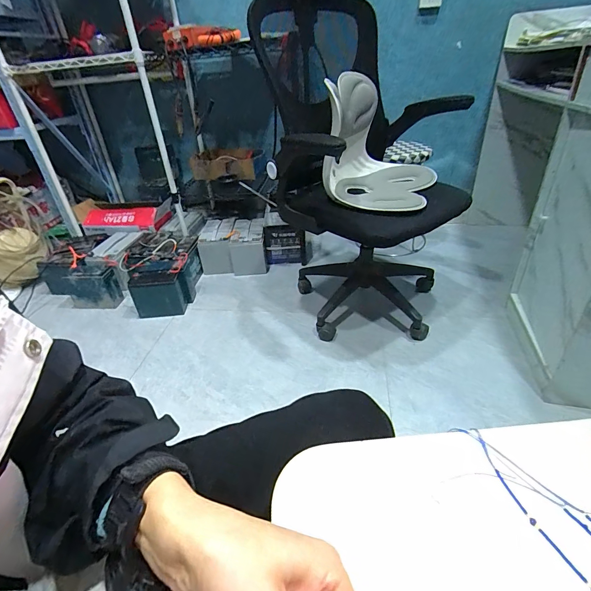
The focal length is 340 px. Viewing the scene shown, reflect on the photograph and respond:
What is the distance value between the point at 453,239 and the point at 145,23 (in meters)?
1.629

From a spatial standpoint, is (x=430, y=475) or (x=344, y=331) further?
(x=344, y=331)

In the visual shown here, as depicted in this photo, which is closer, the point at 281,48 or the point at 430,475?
the point at 430,475

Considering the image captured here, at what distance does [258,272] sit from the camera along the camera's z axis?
1624 millimetres

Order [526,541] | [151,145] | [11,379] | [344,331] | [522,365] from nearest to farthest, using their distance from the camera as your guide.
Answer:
1. [11,379]
2. [526,541]
3. [522,365]
4. [344,331]
5. [151,145]

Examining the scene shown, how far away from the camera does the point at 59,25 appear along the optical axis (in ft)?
4.845

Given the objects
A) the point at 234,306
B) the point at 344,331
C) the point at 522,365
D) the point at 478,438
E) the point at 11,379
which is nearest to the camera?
the point at 11,379

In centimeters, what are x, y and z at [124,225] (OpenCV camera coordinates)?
(-85.4, -35.4, 167.3)

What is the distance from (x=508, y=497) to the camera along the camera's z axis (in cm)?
27.1

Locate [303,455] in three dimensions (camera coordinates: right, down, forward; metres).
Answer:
(0.007, 0.143, 0.309)

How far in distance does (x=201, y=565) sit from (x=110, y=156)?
2.066 meters

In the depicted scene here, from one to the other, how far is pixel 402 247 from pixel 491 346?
25.81 inches

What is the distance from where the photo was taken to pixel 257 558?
16.9 cm

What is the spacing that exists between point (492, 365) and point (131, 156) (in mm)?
1871

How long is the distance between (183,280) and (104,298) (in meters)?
0.329

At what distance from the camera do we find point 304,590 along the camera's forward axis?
0.562ft

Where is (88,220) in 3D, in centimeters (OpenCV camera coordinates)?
(-105.1, -38.4, 169.2)

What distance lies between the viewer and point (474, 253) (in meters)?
1.576

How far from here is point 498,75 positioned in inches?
57.27

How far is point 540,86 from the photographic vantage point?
3.802 ft

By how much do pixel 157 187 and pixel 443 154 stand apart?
145.5 centimetres

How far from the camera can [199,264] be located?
1588mm

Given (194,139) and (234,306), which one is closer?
(234,306)
